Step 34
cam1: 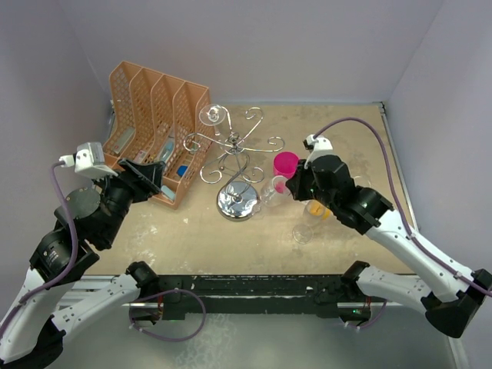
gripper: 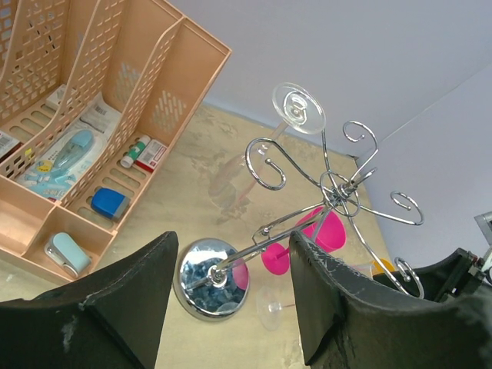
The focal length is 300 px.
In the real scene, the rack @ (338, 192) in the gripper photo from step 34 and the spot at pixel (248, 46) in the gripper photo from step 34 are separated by 20.2in, point to point.
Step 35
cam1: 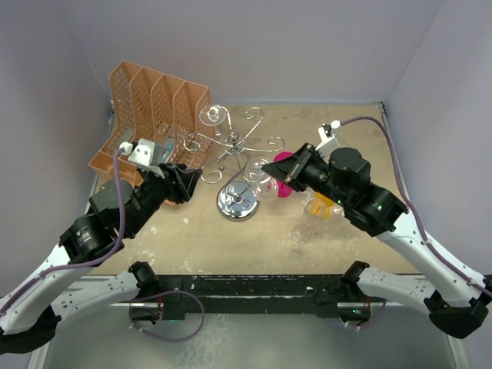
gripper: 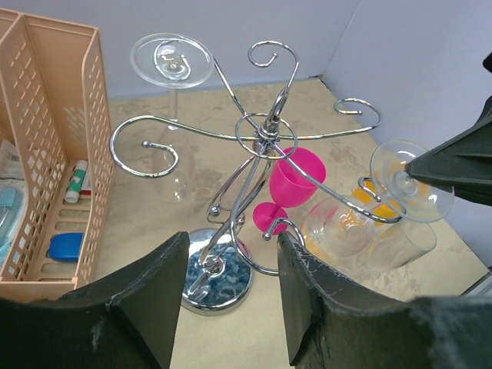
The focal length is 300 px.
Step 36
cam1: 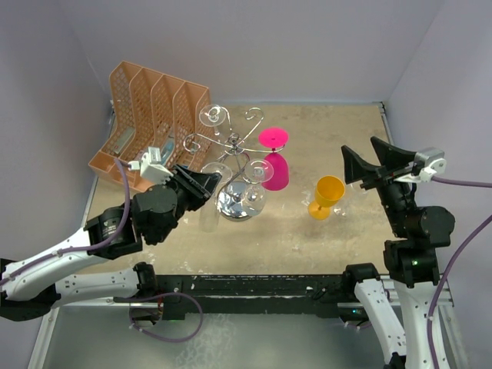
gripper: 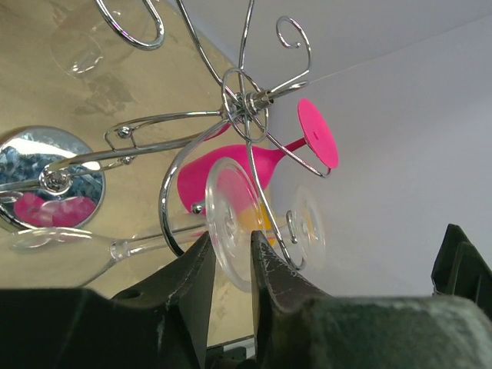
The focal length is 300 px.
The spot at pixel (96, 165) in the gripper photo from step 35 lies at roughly 16.6in from the camera.
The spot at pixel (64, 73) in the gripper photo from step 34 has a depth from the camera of 21.5in.
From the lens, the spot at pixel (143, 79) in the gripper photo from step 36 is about 22.0in away.
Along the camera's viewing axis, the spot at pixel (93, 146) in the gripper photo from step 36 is 17.9in out.
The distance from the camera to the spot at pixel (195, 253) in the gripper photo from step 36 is 4.3in.
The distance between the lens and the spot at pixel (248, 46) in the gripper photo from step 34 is 27.2in.
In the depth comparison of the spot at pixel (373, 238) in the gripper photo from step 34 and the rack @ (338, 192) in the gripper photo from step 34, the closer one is the rack @ (338, 192) in the gripper photo from step 34.
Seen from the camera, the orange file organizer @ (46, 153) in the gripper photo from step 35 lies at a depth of 17.4in.
